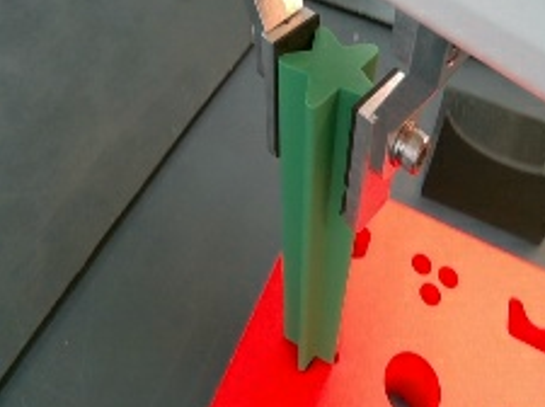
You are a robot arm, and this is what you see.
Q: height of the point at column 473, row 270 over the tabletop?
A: 49 millimetres.
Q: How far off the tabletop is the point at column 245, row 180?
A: 0 millimetres.
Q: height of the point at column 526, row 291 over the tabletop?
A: 49 millimetres.
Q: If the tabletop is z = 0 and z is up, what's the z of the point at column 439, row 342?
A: 49 millimetres.
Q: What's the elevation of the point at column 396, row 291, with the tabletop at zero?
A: 48 millimetres.
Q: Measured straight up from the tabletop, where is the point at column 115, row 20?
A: 81 millimetres.
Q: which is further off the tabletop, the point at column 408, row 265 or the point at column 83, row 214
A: The point at column 408, row 265.
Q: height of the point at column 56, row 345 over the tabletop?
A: 0 millimetres.
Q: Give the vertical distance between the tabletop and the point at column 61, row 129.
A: 60 millimetres.
